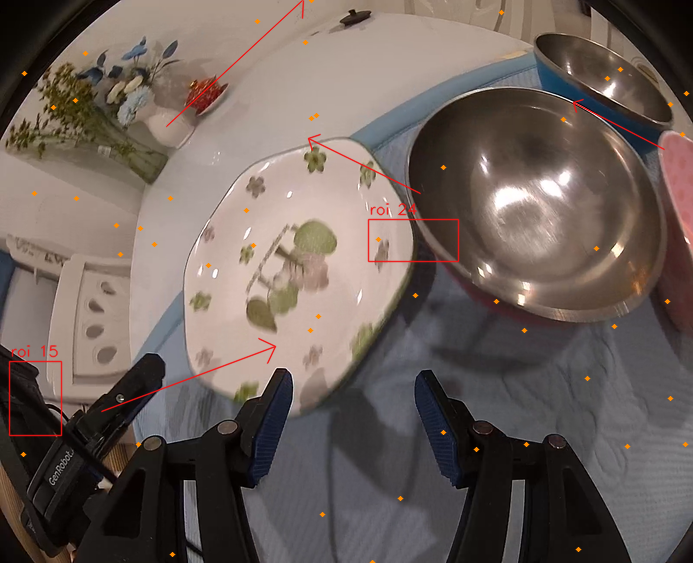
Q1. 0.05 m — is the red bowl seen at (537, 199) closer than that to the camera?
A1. nope

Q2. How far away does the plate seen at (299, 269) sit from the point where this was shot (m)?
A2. 0.178 m

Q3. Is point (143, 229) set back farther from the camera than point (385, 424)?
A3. yep

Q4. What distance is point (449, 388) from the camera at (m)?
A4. 0.123 m

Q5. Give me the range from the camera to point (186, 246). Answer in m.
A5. 0.283 m

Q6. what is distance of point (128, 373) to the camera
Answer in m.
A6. 0.119 m

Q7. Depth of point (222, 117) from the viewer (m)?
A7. 0.385 m

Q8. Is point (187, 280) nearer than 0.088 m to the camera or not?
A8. nope

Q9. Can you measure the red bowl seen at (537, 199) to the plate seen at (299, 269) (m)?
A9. 0.152 m

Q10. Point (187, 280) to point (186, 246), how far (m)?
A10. 0.122 m

